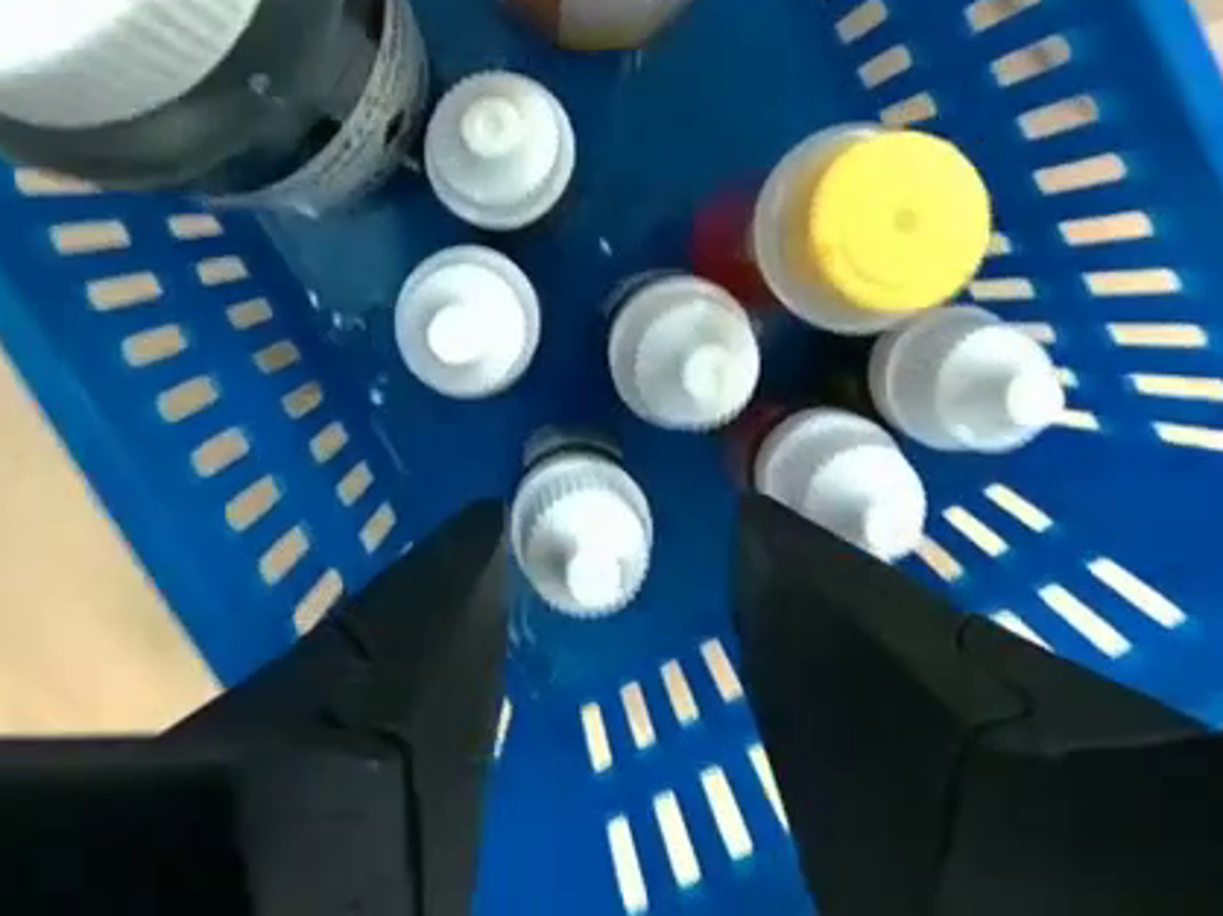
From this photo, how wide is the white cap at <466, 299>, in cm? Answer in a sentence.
To grasp the white cap at <466, 299>, the gripper must open about 1.6 cm.
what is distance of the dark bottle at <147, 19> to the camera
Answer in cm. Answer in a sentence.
The dark bottle at <147, 19> appears at a camera distance of 5.2 cm.
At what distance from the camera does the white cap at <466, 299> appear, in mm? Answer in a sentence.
The camera sees the white cap at <466, 299> at a depth of 104 mm.
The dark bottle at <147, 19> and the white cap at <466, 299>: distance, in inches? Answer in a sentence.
The Euclidean distance from the dark bottle at <147, 19> to the white cap at <466, 299> measures 2.2 in.
